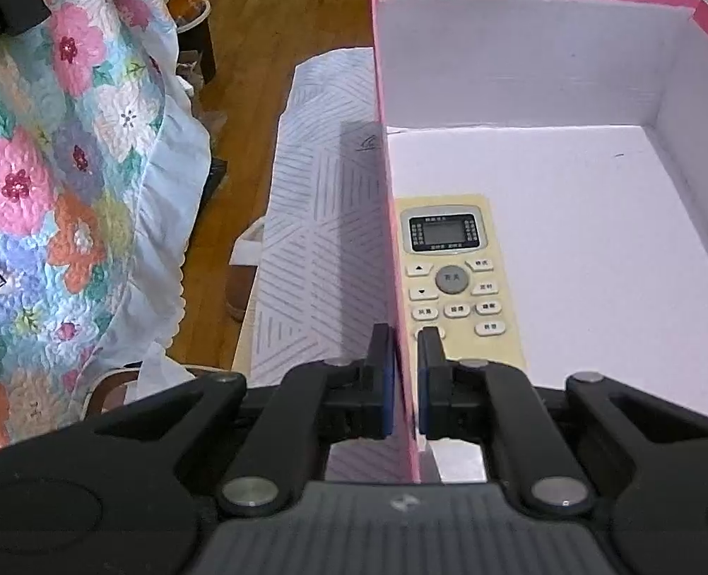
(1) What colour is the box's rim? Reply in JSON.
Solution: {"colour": "pink"}
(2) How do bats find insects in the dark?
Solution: Many bats use echolocation, making calls and listening for the echoes.
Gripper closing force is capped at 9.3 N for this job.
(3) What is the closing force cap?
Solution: 9.3 N
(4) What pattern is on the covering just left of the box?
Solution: It has grey stripes running in different directions, forming geometric shapes.
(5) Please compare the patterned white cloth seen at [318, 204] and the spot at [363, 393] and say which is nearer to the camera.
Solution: The spot at [363, 393].
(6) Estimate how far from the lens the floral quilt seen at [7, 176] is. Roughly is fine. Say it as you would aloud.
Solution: Fifty-eight centimetres.
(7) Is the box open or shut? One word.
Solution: Open
